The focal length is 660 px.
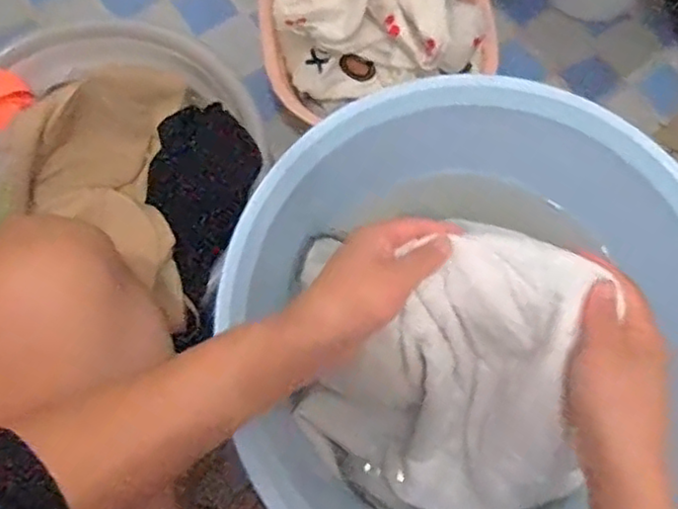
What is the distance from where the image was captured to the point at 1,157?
26.34 inches

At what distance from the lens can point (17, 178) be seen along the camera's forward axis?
2.046ft

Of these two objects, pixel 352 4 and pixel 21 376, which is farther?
pixel 352 4

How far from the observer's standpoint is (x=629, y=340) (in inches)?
14.99

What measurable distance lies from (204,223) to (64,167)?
0.163 metres

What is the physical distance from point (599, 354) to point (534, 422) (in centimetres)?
10.6

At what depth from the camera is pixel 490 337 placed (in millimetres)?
446

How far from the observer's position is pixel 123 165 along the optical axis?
2.343 feet

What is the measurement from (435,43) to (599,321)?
1.248 feet

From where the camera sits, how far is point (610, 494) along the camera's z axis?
1.163ft

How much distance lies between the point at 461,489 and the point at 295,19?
1.588 feet

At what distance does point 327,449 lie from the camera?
1.800 feet

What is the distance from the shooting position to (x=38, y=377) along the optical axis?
389 millimetres

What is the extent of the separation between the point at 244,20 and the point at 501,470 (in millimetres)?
648

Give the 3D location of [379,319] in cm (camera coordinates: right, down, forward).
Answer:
(2.5, 3.8, 39.8)

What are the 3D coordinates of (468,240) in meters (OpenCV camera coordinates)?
(0.084, -0.010, 0.422)

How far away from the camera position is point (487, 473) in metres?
0.519

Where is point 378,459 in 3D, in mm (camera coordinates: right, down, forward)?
(34, 168, 557)

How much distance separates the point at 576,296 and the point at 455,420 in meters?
0.157
